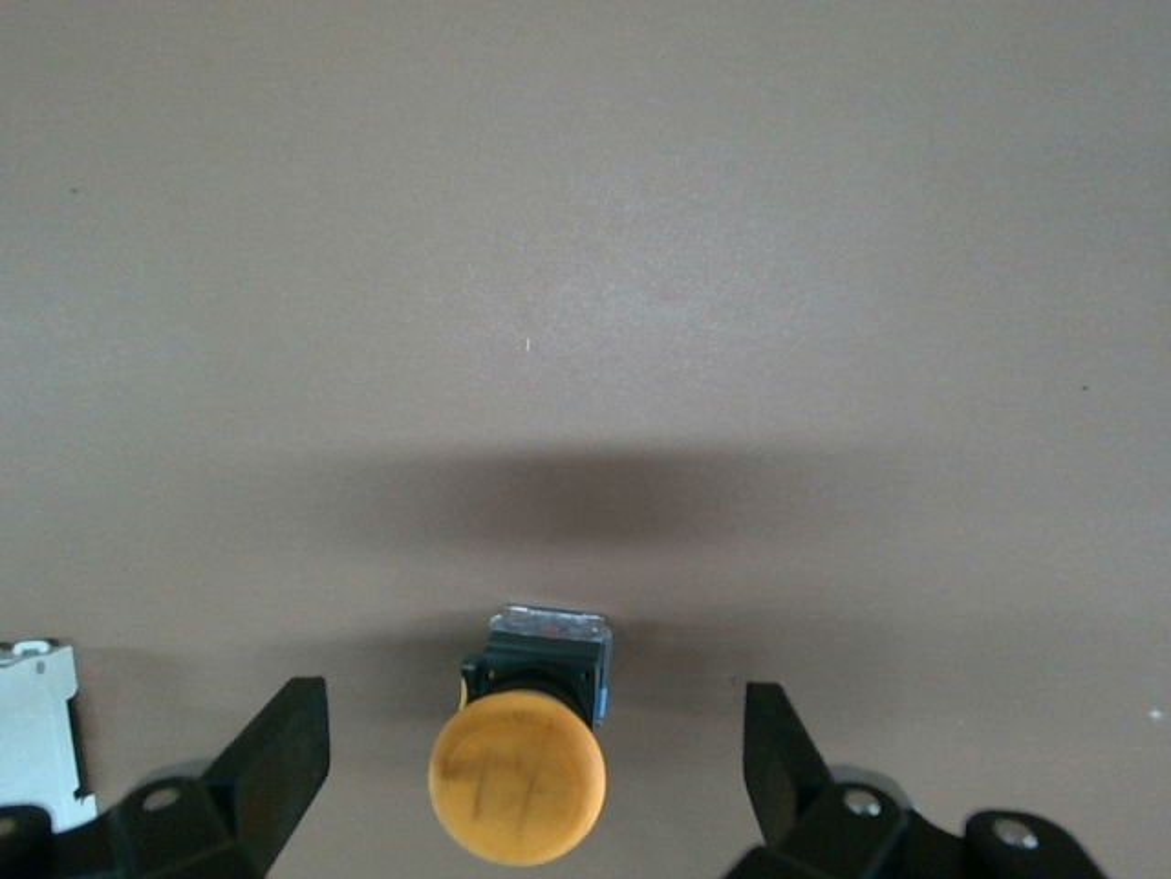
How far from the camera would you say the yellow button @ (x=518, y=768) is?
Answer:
The yellow button @ (x=518, y=768) sits about 153 mm away.
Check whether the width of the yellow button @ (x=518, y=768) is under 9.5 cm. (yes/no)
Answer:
Yes
